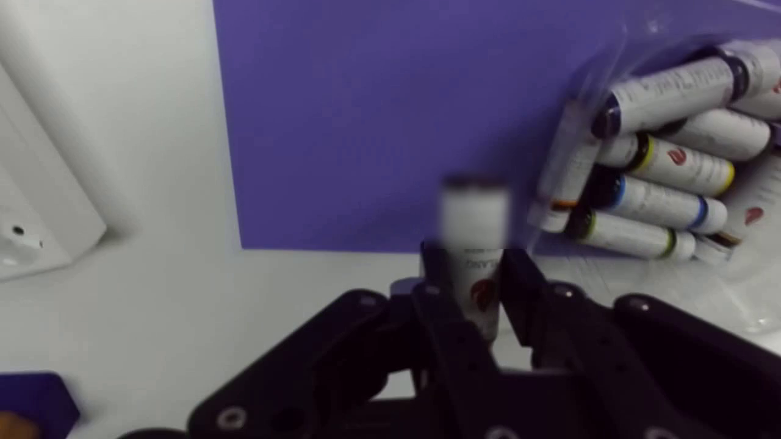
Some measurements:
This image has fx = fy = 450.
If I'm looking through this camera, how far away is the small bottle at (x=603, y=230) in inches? 10.3
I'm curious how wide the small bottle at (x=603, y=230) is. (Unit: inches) 0.8
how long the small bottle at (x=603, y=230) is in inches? 3.1
